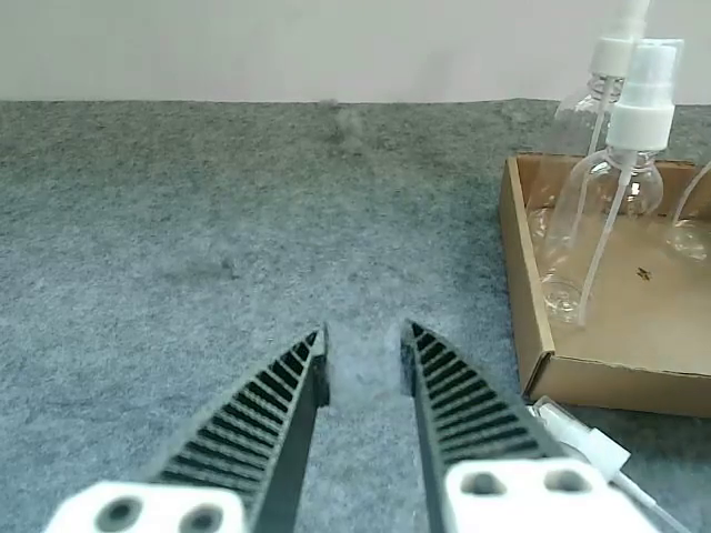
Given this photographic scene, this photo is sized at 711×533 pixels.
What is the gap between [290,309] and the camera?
0.285 metres

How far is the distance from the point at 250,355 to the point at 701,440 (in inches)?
8.68

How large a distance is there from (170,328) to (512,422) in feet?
0.743

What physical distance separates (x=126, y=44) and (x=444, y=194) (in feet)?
0.957

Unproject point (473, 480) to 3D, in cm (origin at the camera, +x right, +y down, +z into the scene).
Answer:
(1.8, 3.3, 7.7)

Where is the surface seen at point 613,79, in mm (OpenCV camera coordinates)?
(127, -91, 248)

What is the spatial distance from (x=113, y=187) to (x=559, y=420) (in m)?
0.322

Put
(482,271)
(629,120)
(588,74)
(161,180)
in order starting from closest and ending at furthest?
(629,120), (482,271), (161,180), (588,74)

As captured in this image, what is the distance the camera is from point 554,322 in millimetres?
277

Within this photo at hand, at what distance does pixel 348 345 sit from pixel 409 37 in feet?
0.895

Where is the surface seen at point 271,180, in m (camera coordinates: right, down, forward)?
(-0.061, -0.062, 0.367)

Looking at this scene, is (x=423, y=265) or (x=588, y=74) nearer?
(x=423, y=265)

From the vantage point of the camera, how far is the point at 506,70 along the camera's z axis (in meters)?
0.427

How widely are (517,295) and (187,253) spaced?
0.653 feet

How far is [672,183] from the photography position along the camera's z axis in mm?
319

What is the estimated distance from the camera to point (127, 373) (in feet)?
0.844

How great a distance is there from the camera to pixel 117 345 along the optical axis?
26.9 centimetres

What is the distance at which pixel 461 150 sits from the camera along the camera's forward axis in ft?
1.290

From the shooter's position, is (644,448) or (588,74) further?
(588,74)

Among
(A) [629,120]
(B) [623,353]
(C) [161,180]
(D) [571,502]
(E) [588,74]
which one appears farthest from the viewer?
(E) [588,74]

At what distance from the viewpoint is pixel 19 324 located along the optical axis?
0.914 feet

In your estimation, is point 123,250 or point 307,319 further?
point 123,250

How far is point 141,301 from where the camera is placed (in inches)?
11.40
